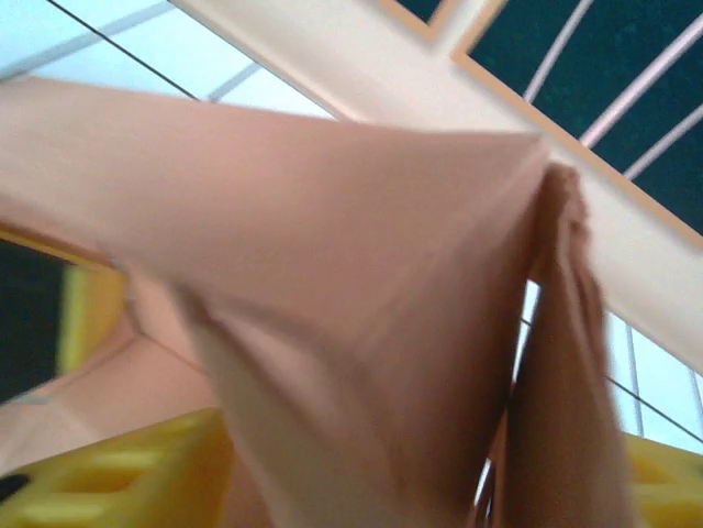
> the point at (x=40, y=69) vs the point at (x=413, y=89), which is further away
the point at (x=413, y=89)
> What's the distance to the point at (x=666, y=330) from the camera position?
20.1 inches
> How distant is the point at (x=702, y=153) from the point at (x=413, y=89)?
10.6 inches
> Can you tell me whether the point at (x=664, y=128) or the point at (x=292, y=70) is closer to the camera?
the point at (x=664, y=128)
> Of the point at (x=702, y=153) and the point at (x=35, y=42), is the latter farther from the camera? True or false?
false
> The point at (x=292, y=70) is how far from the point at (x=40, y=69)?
9.1 inches
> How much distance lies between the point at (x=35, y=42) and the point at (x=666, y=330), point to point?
27.0 inches
